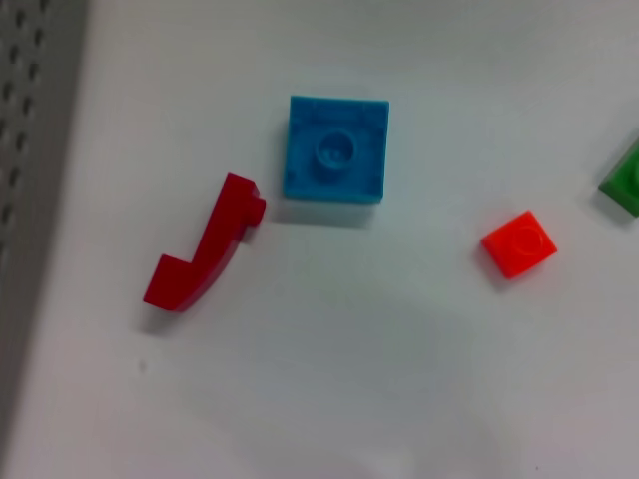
In the picture, is the blue block at 335,155 further left or further right than the green block at 620,185? Answer: left
Is the blue block at 335,155 more than 2 centimetres wide? Yes or no? Answer: yes
